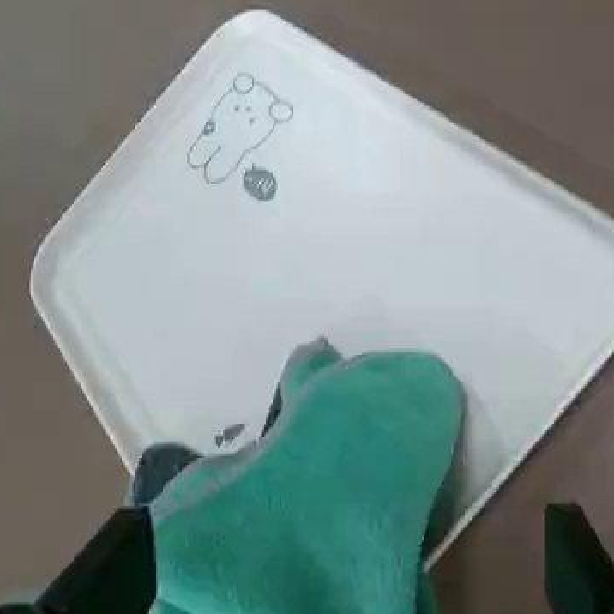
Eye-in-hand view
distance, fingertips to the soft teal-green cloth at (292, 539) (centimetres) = 5.2
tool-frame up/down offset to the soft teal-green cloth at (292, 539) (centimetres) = down 2.8
